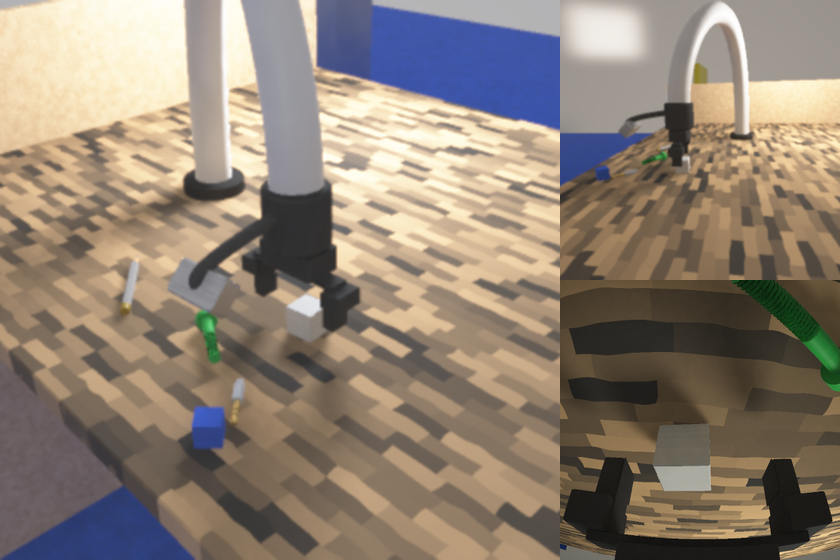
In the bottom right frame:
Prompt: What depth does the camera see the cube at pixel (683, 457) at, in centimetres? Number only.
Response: 11.7

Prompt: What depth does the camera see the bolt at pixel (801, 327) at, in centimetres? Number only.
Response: 7.4

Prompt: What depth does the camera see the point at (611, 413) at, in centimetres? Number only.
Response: 13.0

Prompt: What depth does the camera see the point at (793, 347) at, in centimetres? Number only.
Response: 9.7

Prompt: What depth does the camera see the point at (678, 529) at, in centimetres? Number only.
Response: 30.1

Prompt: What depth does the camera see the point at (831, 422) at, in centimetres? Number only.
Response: 13.4

